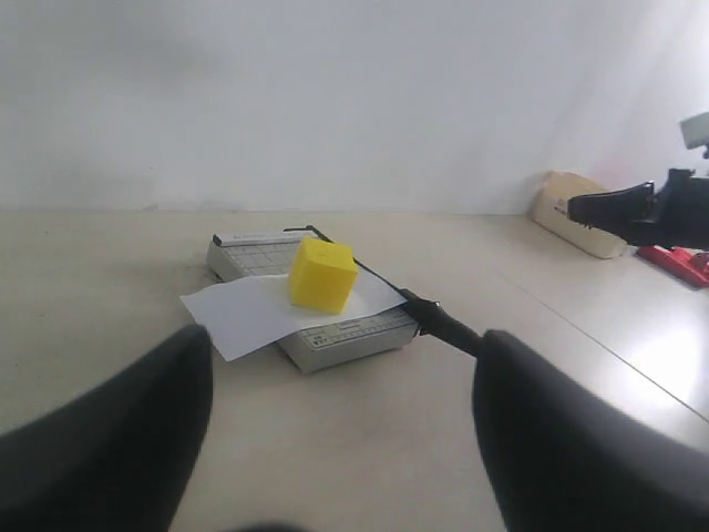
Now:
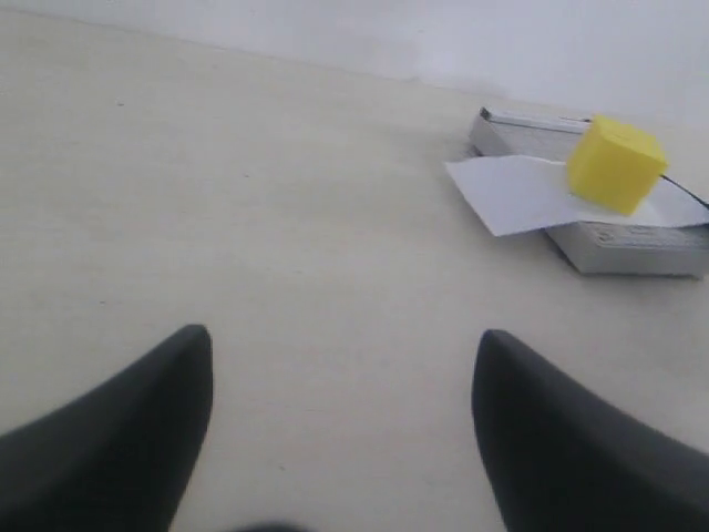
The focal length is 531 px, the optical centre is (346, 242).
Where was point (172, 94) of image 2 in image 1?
out of view
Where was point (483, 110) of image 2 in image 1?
[215, 237]
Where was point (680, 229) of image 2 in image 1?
[379, 315]
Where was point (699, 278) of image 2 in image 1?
[400, 348]
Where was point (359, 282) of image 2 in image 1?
hidden
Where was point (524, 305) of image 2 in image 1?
[259, 419]
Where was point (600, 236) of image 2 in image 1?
[315, 340]
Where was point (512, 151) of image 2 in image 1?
[242, 273]
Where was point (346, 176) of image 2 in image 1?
[80, 332]
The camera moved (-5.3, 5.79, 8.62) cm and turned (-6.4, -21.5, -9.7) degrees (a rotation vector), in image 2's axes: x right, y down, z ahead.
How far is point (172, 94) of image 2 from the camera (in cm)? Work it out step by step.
Same point in image 1: out of view, so can't triangulate
Depth by eye ≈ 51.0 cm
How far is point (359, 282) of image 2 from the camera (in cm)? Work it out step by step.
Same point in image 1: hidden, so can't triangulate
Depth by eye ≈ 38.8 cm
